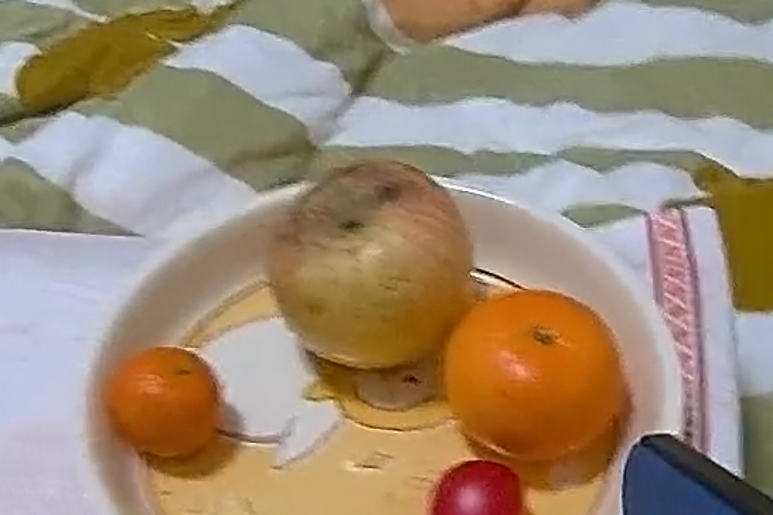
To turn away from the big orange located at <535, 374>, should the wrist camera pan left or right?
Left.
Should the camera swing left or right to bring the big orange located at <535, 374> toward the centre of the view?
Right.
